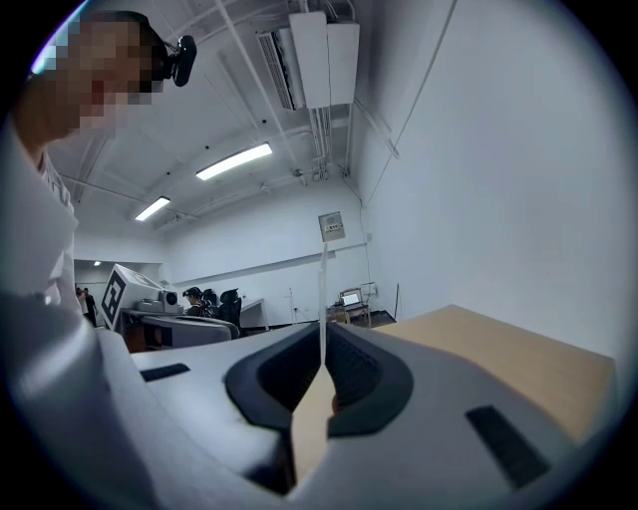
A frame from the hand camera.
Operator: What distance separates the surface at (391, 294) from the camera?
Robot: The depth at the surface at (391, 294) is 221 centimetres.
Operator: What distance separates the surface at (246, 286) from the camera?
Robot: The depth at the surface at (246, 286) is 316 centimetres.
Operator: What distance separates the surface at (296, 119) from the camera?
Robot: The depth at the surface at (296, 119) is 172 centimetres.
